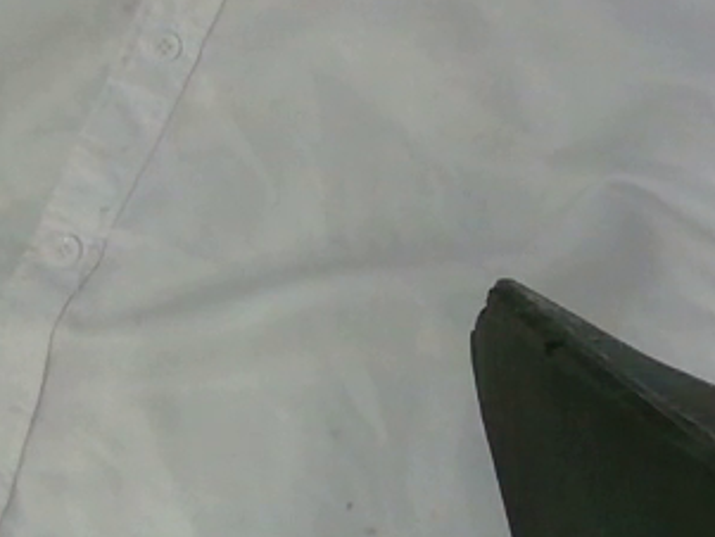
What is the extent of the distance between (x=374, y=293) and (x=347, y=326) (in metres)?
0.014

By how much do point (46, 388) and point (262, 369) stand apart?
0.075m

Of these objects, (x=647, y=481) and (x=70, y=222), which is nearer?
(x=647, y=481)

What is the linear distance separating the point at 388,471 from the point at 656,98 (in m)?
0.148

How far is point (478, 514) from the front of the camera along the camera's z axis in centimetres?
33.0

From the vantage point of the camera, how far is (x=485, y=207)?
35.0 centimetres

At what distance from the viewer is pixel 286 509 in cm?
33.4

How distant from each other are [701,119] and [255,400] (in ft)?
0.554

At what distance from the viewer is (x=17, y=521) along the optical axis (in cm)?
33.8

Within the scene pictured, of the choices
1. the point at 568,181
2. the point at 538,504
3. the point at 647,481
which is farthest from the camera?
the point at 568,181

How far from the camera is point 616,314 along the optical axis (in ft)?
1.122

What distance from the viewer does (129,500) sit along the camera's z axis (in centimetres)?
33.7

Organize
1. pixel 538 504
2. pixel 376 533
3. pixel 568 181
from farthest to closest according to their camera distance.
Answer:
pixel 568 181, pixel 376 533, pixel 538 504

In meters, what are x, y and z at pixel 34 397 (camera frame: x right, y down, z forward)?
(-0.111, 0.045, 0.345)

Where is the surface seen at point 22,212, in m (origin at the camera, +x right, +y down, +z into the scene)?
(-0.124, -0.020, 0.366)

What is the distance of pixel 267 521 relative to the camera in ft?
1.093

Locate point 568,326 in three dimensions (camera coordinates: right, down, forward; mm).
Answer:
(24, 7, 126)

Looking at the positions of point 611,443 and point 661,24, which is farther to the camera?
point 661,24

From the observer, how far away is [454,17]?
1.171 ft

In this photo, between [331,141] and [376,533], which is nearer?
[376,533]

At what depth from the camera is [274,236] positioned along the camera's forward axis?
352mm

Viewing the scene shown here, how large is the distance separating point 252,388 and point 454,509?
7.3cm

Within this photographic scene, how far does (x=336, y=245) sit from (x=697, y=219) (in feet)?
0.375
